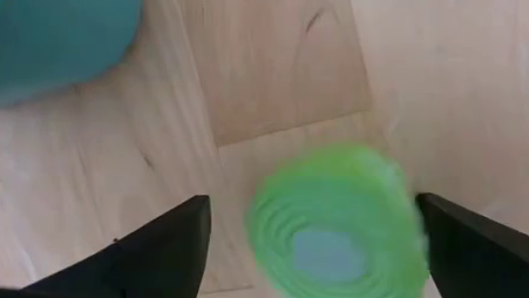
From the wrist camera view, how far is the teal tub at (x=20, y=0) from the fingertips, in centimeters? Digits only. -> 8.2
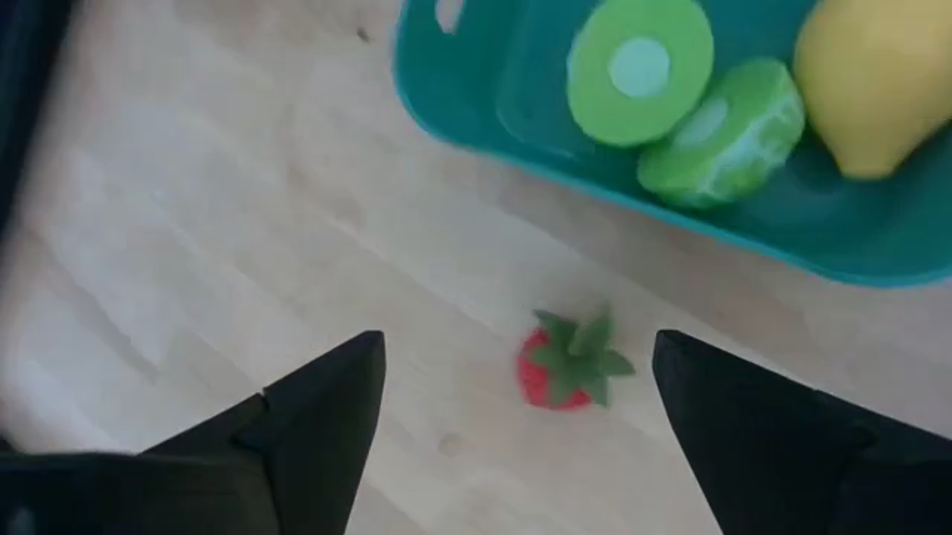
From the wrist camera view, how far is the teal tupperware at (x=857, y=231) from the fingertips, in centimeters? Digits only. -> 11.7
